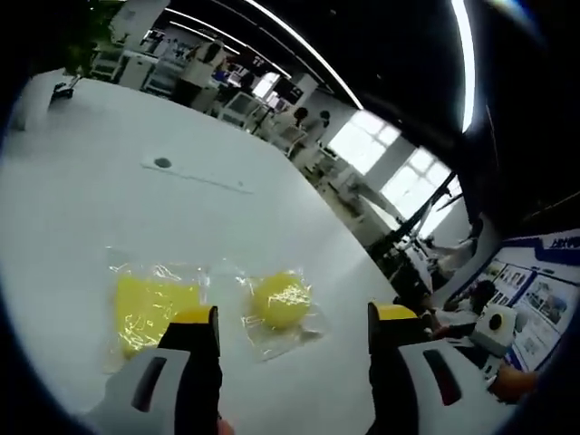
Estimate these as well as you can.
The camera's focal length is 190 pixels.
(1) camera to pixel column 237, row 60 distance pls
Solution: Approximately 227.7 centimeters
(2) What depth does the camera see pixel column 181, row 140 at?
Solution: Approximately 44.6 centimeters
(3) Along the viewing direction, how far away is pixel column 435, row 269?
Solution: Approximately 176.4 centimeters
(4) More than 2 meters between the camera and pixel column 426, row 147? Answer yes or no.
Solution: Yes
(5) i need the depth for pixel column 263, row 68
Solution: Approximately 257.4 centimeters
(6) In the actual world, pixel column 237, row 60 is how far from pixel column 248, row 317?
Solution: Approximately 352.0 centimeters
